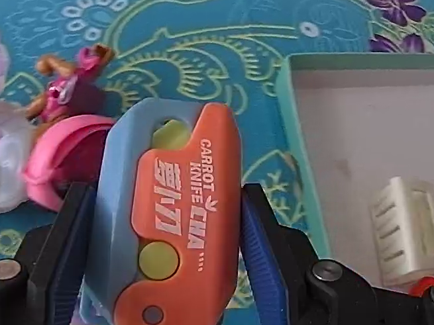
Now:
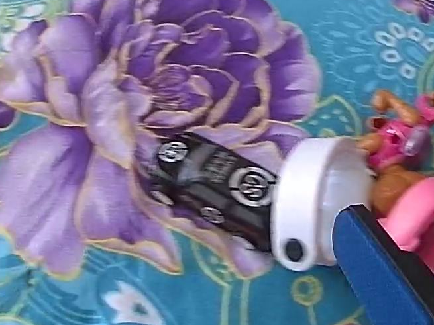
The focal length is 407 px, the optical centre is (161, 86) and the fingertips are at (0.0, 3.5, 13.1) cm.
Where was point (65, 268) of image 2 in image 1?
out of view
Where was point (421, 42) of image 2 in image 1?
[109, 5]
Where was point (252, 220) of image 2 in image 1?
out of view
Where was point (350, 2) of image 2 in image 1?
out of view
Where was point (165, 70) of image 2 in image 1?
out of view
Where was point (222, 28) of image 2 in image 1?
out of view
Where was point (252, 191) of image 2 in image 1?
out of view
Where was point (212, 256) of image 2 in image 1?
out of view
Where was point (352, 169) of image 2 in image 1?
[20, 129]
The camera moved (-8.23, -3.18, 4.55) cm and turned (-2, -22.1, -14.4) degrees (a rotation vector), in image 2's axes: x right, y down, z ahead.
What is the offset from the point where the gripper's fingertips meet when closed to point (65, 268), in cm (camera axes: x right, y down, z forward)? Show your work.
Same point in image 1: out of view, so can't triangulate
Depth by eye ~ 17.0 cm
Right of the camera ~ -4.4 cm
Down from the camera ~ 8.3 cm
Offset = (right, down, depth) - fingertips = (-4.4, 8.3, 17.0) - (0.0, 3.5, 13.1) = (-4.4, 4.8, 3.9) cm
Would the fingertips close on that exact spot? no
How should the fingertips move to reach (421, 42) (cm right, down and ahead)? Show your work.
Same point in image 1: (109, 5)
Lens distortion: too large to triangulate
Depth by eye ~ 22.6 cm
Right of the camera ~ 16.9 cm
Down from the camera ~ -2.9 cm
Offset = (right, down, depth) - fingertips = (16.9, -2.9, 22.6) - (0.0, 3.5, 13.1) = (16.9, -6.4, 9.5) cm
Would the fingertips close on that exact spot? no
